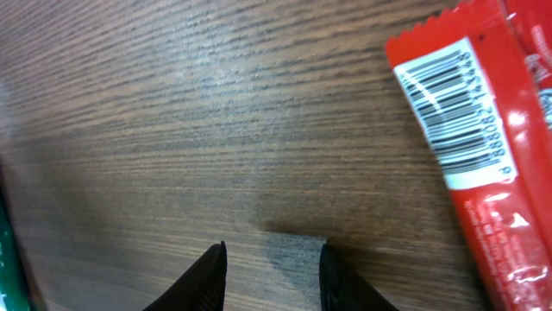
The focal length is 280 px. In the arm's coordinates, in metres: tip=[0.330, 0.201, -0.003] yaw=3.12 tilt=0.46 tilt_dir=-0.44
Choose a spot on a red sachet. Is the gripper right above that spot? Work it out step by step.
Red sachet: pixel (483, 173)
Spot straight below the gripper: (283, 244)
Gap right in the picture ≈ 0.053 m
Gap up in the picture ≈ 0.038 m
Picture right, in the arm's axes = (cos(yaw), sin(yaw)) = (cos(3.12), sin(3.12)) = (-1.000, 0.022)
Picture up, in the arm's axes = (-sin(yaw), cos(yaw)) = (-0.022, -1.000)
Move = gap right × picture right + gap up × picture up = 0.053 × (-1.000, 0.022) + 0.038 × (-0.022, -1.000) = (-0.054, -0.037) m
New position = tip + move = (0.330, 0.201) + (-0.054, -0.037) = (0.276, 0.164) m
Length of the move = √((-0.054)² + (-0.037)²) = 0.065 m
Lined up (within 0.02 m)? 0.065 ≥ 0.02, so no
